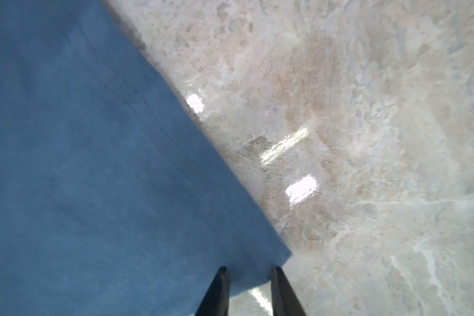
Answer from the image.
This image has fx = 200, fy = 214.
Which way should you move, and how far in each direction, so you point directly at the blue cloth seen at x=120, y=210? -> left: 64 millimeters, then up: 28 millimeters
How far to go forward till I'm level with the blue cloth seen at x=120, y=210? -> 11 millimeters
